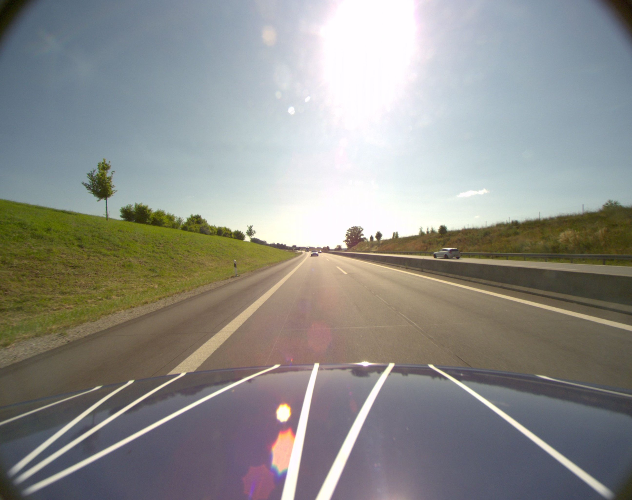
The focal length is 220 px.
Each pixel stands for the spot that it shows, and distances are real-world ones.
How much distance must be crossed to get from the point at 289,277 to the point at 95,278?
9.01m

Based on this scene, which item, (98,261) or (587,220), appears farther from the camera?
(587,220)

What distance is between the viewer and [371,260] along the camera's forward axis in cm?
2590

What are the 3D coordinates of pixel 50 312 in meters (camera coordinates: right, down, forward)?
(-8.52, 1.91, 7.09)

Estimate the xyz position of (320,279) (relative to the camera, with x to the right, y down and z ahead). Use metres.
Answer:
(0.16, 1.51, 12.57)

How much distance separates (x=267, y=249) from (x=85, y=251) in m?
43.7

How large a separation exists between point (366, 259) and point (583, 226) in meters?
23.3

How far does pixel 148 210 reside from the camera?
2595 centimetres

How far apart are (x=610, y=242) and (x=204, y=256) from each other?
37.4m

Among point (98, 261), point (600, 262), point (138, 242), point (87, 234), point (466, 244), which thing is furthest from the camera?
point (466, 244)

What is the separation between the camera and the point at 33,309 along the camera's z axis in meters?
6.89

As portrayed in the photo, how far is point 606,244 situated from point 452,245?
2149cm

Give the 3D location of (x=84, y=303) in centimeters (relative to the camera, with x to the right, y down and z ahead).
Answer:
(-852, 185, 812)

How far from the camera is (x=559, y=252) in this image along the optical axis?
904 inches

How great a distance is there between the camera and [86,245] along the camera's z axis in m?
11.5

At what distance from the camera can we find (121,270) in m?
11.6

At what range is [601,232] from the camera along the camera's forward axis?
21184mm

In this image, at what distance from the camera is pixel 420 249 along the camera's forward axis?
5223 centimetres

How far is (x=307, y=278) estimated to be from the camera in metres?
12.9

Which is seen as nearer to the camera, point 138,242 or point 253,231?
point 138,242

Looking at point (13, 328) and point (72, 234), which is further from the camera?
point (72, 234)

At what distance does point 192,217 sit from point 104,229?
2669 cm

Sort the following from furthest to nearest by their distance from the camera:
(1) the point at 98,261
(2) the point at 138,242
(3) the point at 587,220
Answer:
(3) the point at 587,220 > (2) the point at 138,242 > (1) the point at 98,261
